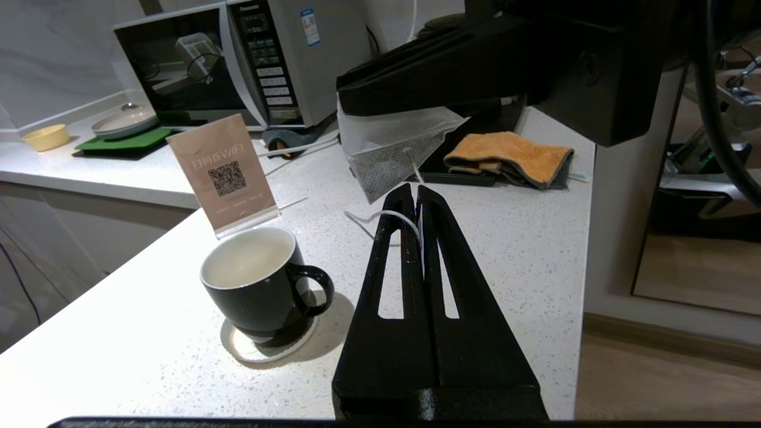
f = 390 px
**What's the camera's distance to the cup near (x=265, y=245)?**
0.394 m

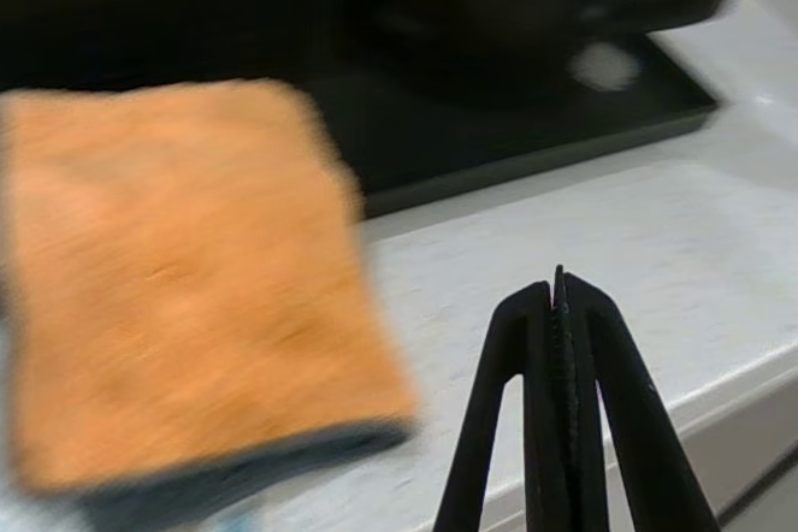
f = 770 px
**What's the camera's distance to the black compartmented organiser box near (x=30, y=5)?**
0.281 m

